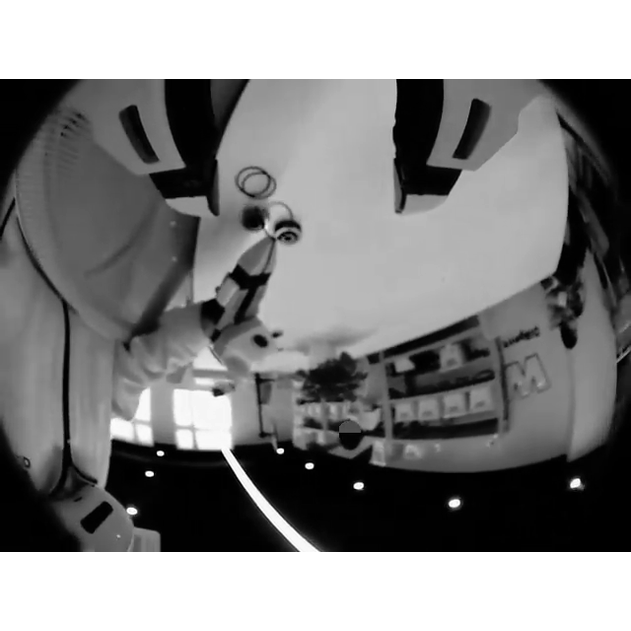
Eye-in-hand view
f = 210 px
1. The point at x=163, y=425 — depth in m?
3.4 metres
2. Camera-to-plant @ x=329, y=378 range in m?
0.9 metres
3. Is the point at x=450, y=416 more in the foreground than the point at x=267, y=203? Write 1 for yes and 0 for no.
0
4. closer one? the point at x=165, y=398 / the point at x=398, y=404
The point at x=398, y=404
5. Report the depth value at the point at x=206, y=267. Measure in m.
0.4 metres
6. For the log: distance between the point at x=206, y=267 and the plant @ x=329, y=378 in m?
0.7 metres
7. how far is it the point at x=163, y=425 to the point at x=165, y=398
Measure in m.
0.7 metres
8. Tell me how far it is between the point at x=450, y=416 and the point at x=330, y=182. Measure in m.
2.4 metres
